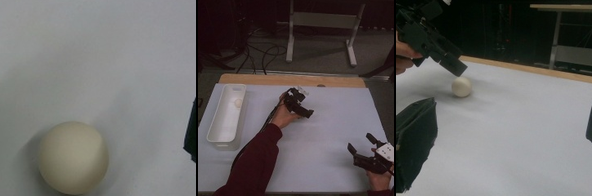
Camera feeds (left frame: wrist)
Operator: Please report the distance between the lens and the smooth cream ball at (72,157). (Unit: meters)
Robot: 0.111m.
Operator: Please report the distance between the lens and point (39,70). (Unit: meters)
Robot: 0.170m.
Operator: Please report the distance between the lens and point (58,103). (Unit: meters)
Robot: 0.162m.
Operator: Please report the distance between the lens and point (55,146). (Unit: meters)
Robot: 0.114m.
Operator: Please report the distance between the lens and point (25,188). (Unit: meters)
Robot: 0.133m.
